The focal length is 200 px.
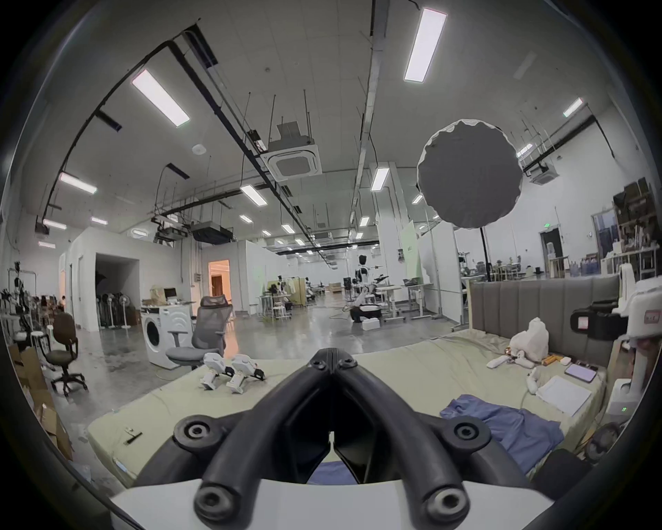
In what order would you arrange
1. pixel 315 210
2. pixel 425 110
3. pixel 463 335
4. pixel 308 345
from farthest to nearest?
pixel 315 210, pixel 425 110, pixel 308 345, pixel 463 335

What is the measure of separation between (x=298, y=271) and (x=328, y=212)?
2.85m

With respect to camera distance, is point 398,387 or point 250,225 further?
point 250,225

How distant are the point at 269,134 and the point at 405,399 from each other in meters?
5.89

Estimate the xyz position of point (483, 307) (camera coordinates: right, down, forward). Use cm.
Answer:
(104.4, 28.9, 105.5)

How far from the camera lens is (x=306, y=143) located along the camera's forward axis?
2.99 meters

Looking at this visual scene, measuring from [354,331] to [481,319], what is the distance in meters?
2.82

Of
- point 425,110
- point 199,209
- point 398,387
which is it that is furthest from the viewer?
point 199,209

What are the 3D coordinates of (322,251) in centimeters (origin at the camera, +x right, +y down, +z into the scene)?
(-36.8, -54.7, 778.7)

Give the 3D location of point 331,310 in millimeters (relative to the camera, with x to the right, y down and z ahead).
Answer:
(15, 1492, 6319)

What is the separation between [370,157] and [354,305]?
4772 mm

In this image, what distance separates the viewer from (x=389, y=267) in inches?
235.20

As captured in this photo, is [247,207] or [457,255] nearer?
[457,255]

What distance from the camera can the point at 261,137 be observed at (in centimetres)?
459.3

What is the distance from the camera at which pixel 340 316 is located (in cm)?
536.3

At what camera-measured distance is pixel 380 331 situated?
337.2 cm

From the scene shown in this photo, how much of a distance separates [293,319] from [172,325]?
3.88m

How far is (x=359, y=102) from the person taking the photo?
12.168 ft

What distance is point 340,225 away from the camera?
8.33 m

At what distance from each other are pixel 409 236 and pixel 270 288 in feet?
15.41

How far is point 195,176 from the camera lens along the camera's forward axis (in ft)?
17.41

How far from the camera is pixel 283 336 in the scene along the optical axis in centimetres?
383.0
